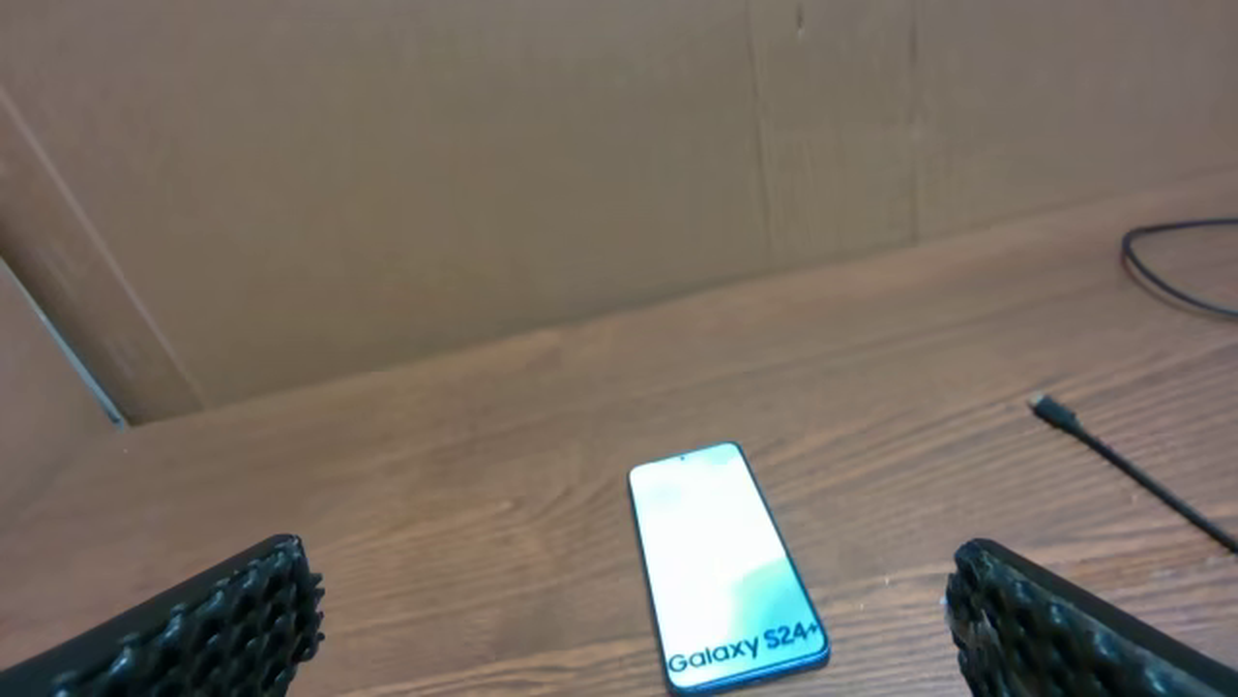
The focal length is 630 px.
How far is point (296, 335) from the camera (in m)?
0.685
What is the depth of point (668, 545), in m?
0.352
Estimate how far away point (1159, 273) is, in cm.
48.6
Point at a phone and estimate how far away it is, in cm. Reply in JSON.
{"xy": [741, 630], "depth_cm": 29.6}
